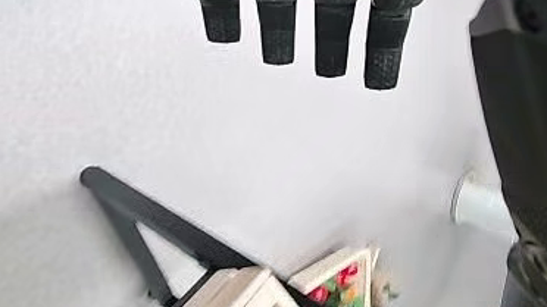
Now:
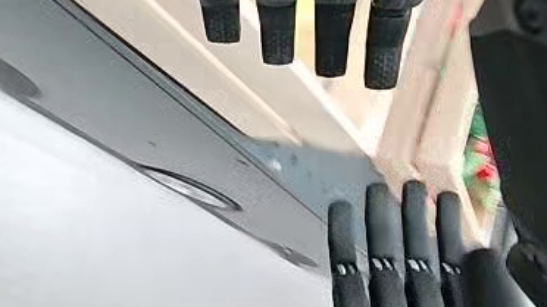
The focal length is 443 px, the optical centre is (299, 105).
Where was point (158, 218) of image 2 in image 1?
out of view
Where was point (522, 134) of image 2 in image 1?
on the gripper
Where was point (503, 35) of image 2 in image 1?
on the gripper
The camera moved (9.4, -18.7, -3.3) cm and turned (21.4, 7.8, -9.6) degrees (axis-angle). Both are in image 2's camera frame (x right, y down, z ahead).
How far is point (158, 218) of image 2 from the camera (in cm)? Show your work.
Same point in image 1: out of view, so can't triangulate
Depth by eye: about 85.9 cm
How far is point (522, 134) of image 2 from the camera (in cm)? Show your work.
Same point in image 1: it moves with the camera, so can't triangulate
Depth by eye: about 7.5 cm
